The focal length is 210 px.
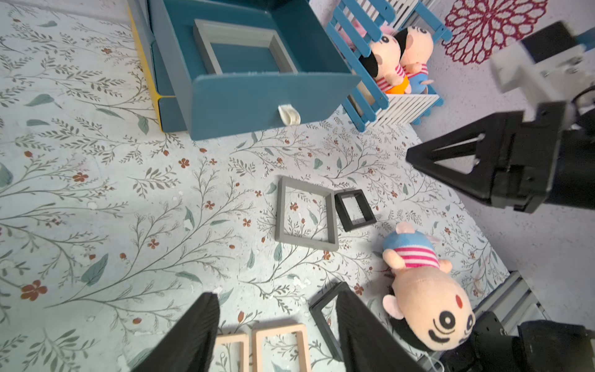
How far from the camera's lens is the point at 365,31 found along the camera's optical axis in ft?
1.75

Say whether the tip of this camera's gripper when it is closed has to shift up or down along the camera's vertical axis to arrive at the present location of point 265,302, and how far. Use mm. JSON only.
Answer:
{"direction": "down", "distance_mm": 101}

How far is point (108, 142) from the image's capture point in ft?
0.98

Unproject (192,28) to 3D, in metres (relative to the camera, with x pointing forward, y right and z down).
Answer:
(0.248, -0.108, -0.175)

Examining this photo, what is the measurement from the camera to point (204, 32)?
23.9cm

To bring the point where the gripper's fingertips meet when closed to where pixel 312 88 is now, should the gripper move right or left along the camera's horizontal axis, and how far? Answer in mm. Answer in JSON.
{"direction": "right", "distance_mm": 29}

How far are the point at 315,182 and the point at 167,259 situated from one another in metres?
0.28

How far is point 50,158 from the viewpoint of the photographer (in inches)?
10.44

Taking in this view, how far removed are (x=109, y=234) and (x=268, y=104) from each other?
0.795 ft

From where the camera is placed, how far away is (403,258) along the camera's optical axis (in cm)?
34.5

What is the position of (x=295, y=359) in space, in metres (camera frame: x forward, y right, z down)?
(0.267, 0.016, 0.212)

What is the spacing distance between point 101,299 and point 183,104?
0.22 m

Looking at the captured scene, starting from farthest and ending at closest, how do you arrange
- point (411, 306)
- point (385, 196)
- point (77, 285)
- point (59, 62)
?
point (385, 196), point (59, 62), point (411, 306), point (77, 285)

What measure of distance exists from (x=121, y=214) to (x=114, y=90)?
208mm

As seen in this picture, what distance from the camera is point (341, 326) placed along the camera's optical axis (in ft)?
0.25

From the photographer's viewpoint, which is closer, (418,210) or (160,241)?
(160,241)

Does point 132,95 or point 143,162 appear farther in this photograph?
point 132,95

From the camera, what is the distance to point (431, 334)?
0.28 m

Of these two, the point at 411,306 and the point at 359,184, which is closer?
the point at 411,306

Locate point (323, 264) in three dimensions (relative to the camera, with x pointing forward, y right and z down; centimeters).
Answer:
(34.2, 6.7, 12.4)

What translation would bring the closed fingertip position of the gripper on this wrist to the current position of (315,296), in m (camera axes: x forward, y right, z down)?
(0.219, 0.050, 0.110)

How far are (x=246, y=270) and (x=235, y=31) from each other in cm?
29.2

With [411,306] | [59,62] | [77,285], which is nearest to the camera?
[77,285]

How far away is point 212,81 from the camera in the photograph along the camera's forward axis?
5.65 inches

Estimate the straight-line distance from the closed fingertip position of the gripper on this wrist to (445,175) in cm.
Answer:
20.3

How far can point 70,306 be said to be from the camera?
0.21 metres

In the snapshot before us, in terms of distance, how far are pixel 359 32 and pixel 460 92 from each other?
1.119 feet
